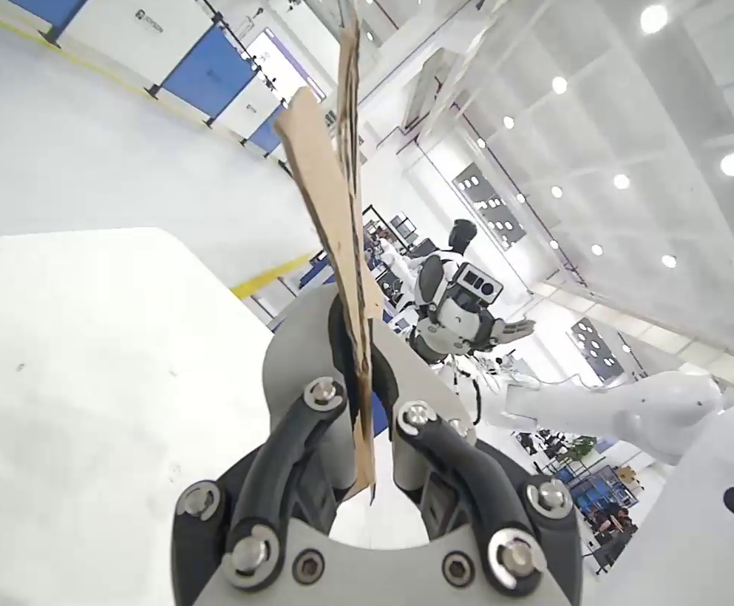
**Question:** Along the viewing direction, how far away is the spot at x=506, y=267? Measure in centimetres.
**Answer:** 714.6 cm

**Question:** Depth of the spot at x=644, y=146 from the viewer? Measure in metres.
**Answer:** 4.127 m

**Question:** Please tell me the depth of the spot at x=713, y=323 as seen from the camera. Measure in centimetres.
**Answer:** 491.6 cm

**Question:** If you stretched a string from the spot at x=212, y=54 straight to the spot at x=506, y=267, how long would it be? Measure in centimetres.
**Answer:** 592.0 cm

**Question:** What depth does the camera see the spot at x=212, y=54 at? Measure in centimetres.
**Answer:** 397.4 cm

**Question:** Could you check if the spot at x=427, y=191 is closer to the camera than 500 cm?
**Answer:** No

